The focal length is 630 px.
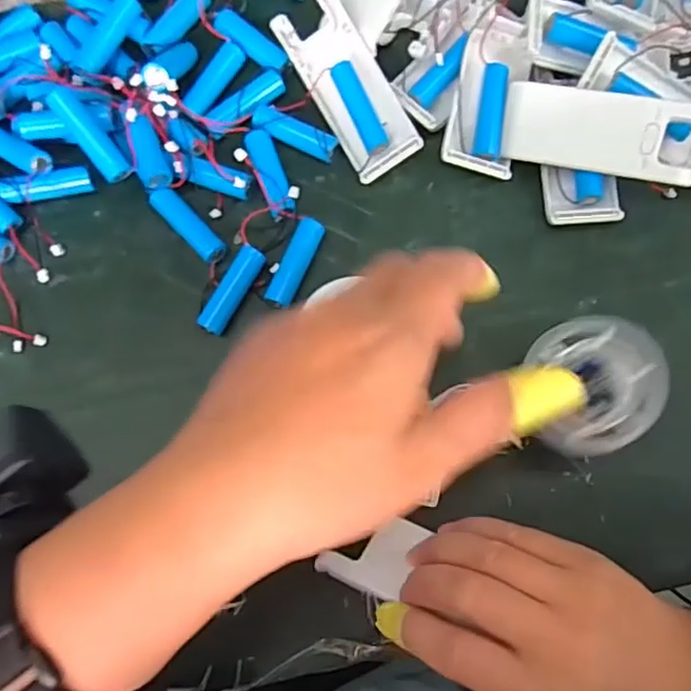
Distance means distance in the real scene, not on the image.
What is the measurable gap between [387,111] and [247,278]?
12.3 centimetres

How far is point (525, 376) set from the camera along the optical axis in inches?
8.13

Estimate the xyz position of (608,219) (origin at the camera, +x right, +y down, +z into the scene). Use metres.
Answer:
(0.145, -0.069, 0.339)

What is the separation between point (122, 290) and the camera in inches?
14.27

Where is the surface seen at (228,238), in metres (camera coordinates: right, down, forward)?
(-0.064, -0.059, 0.362)

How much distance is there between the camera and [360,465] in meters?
0.187

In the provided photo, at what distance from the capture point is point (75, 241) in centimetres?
37.3

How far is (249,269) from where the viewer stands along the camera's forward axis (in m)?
0.347

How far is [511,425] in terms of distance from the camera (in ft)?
0.669

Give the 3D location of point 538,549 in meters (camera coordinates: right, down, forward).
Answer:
(0.081, 0.085, 0.251)

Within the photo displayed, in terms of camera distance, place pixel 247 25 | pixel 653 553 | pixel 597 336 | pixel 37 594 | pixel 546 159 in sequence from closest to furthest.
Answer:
pixel 37 594, pixel 597 336, pixel 653 553, pixel 546 159, pixel 247 25

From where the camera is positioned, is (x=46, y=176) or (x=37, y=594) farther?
(x=46, y=176)

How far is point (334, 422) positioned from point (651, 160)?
0.241 m

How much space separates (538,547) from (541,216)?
18.5cm

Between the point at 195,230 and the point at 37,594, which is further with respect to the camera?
the point at 195,230

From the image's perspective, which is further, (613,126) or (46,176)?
(46,176)

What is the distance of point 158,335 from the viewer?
35.6 centimetres

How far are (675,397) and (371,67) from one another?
9.71 inches

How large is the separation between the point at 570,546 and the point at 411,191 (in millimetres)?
211

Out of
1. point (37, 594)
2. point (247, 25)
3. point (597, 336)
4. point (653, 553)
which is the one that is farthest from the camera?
point (247, 25)

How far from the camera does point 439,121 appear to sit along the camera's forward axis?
0.359m

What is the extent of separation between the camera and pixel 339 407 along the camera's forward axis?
0.609 ft

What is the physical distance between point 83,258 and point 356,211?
15.5 centimetres
